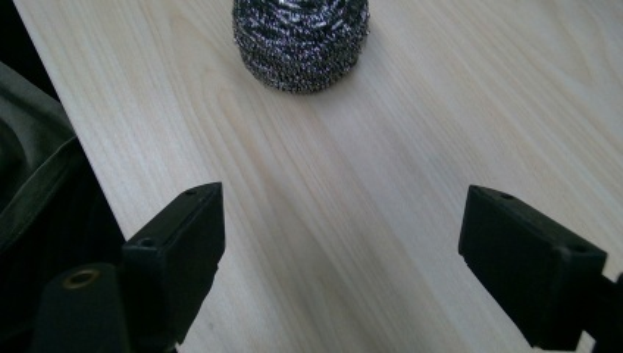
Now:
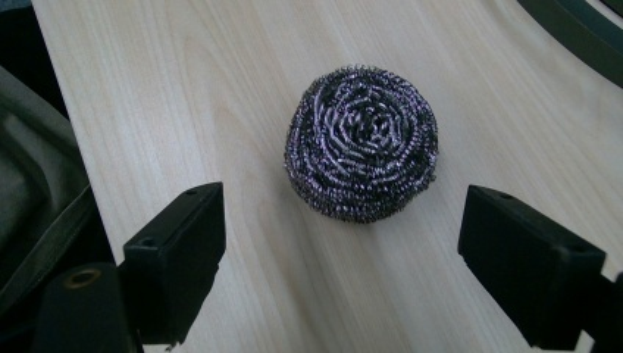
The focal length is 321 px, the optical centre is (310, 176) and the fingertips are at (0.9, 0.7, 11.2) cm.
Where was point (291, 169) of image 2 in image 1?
[239, 35]
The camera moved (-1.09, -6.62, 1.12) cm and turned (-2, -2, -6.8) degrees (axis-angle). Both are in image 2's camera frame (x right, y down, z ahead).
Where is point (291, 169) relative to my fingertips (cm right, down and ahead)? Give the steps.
Same point in image 1: (239, 35)
Lens distortion: small
With the camera's turn undone = (239, 35) rotated by (2, 2, 6.8) degrees = (268, 15)
Parallax in y = 15 − 169 = -154 px
Pixels from centre = 15 − 176 = -161 px
Depth = (focal length × move down − pixels from centre × move ahead) / parallax = (321 × (-6.62) − (-161) × 1.12) / (-154) = (-2125.02 − (-180.32)) / (-154) = -1944.7 / (-154) = 12.6 cm
Right of the camera = (x − centre x) × depth / focal length = (291 − 310) × 12.6 / 321 = -0.7 cm
Down from the camera = (y − centre y) × depth / focal length = (169 − 176) × 12.6 / 321 = -0.3 cm
Offset = (right, down, depth) − fingertips = (-0.7, -0.3, 12.6) − (0.9, 0.7, 11.2) = (-1.6, -1.0, 1.4) cm
Between the fingers? no
